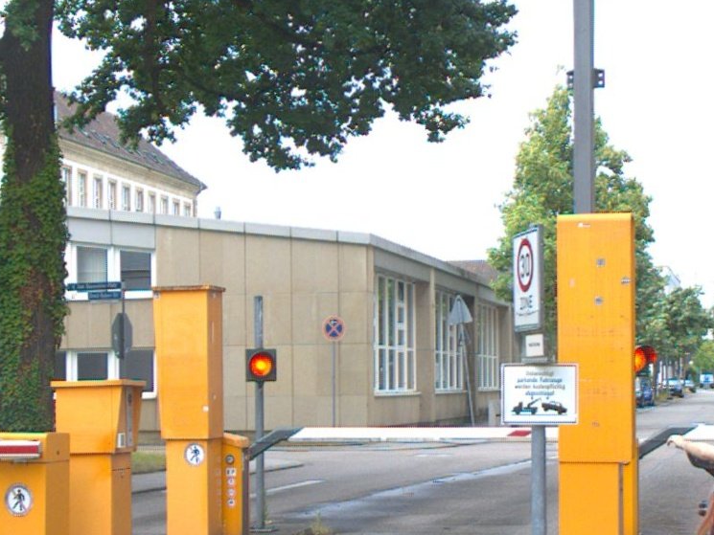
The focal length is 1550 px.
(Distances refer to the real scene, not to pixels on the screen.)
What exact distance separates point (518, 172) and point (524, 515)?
119ft

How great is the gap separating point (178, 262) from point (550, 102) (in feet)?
60.1

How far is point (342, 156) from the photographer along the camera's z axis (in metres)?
27.4

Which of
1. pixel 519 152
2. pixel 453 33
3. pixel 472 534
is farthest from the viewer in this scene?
pixel 519 152

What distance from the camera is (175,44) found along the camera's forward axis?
86.3 feet

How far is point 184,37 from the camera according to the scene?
29786 millimetres

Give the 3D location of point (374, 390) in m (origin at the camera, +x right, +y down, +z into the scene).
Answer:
(0.43, 2.96, 39.17)

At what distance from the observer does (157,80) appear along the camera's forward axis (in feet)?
84.5

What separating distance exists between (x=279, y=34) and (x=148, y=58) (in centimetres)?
219

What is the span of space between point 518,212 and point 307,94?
74.1 feet

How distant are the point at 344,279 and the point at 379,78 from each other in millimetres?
14973

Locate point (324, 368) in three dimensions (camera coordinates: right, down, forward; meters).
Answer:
(-0.81, 2.45, 39.11)

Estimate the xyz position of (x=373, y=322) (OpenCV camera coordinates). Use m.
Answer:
(0.45, 1.39, 41.67)

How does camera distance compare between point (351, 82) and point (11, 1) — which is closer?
point (11, 1)

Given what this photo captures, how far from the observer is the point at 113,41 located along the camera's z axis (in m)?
29.9

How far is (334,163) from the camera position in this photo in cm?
2736

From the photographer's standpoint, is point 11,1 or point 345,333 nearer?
point 11,1

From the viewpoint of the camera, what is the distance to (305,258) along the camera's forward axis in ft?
129

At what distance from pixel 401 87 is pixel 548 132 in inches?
1161

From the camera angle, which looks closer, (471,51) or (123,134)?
(471,51)

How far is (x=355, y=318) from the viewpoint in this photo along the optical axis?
3898 centimetres

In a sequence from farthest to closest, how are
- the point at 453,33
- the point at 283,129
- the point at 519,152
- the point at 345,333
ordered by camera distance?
the point at 519,152 → the point at 345,333 → the point at 283,129 → the point at 453,33

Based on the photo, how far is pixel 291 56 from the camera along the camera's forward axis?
2619cm
